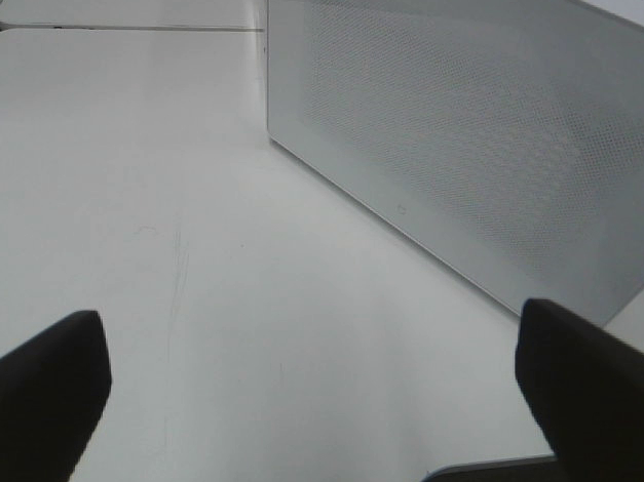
the spot at (x=505, y=247)/the spot at (x=103, y=55) farther from lens ... The spot at (x=103, y=55).
farther item, the spot at (x=153, y=256) vs the spot at (x=613, y=263) ... The spot at (x=153, y=256).
camera proximity the spot at (x=43, y=322) vs the spot at (x=255, y=143) ... The spot at (x=43, y=322).
line length the spot at (x=153, y=256) to the spot at (x=613, y=263) ... 35.9 centimeters.
measured depth of the spot at (x=53, y=412) ... 9.9 centimeters.
the spot at (x=255, y=143) distance from the spot at (x=43, y=322) ... 27.3 centimeters.
the spot at (x=53, y=412) distance from the spot at (x=505, y=247) ... 35.5 centimeters.
